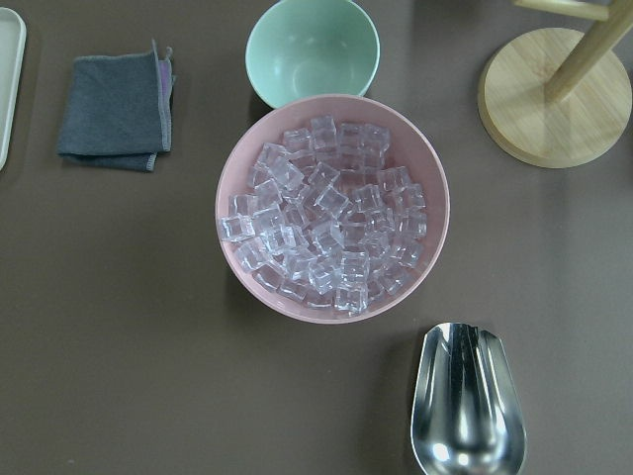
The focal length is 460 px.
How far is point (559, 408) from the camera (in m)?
0.427
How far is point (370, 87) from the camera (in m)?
0.501
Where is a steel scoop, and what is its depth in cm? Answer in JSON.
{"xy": [467, 418], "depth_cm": 41.1}
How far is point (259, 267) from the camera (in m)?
0.397
